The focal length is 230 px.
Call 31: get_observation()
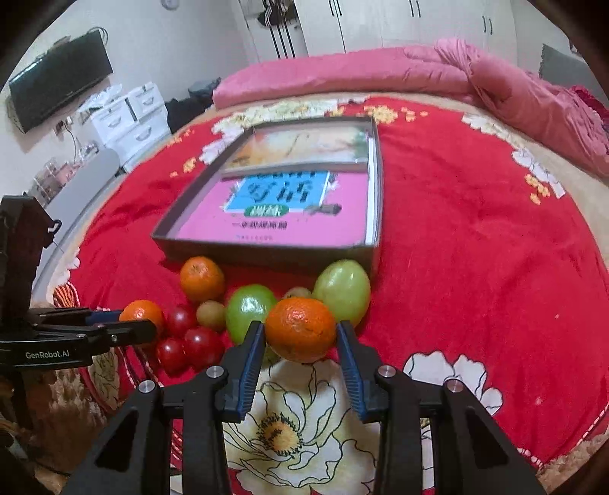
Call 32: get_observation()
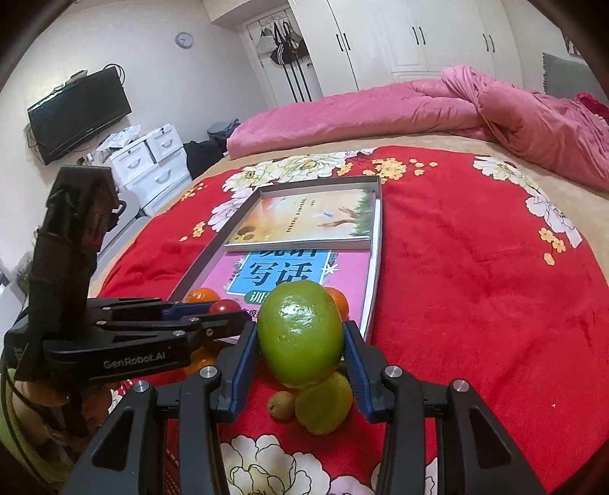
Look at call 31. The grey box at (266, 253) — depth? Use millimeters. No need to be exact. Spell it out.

one hundred seventy-five millimetres

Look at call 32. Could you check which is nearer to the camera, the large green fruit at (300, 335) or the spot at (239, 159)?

the large green fruit at (300, 335)

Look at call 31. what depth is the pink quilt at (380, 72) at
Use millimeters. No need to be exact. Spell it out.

four hundred eighty-six millimetres

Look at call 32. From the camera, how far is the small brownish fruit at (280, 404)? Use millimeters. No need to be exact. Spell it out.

one hundred fifty-two millimetres

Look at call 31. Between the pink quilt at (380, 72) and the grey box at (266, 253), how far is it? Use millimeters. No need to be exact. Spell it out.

six hundred ninety-six millimetres

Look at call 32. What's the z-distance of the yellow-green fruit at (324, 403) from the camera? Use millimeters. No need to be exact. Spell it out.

one hundred thirty-two millimetres

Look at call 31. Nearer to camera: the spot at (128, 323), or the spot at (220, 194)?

the spot at (128, 323)

